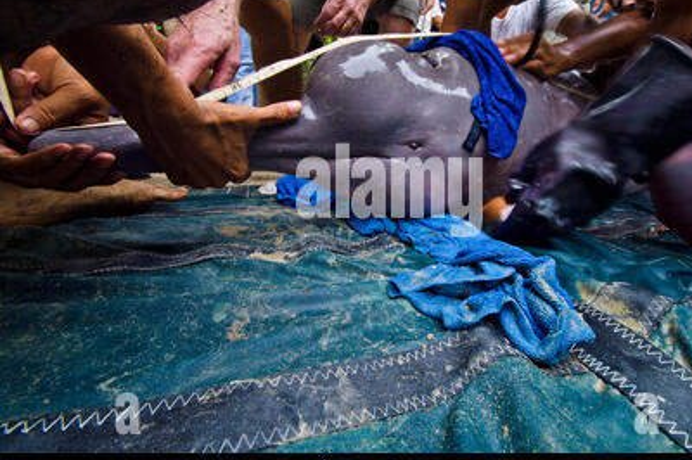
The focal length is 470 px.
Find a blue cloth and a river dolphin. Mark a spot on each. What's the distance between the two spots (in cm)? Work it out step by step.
Blue cloth: at (471, 277), depth ≈ 57.1 cm
River dolphin: at (378, 125), depth ≈ 65.9 cm
Difference across the image ≈ 23.1 cm
Depth difference = 65.9 − 57.1 = 8.8 cm
Straight-line distance = √(difference across the image² + depth difference²) = √(23.1² + 8.8²) = 24.7 cm
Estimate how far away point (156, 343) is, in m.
0.464
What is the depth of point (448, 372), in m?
0.459
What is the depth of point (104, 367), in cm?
43.3
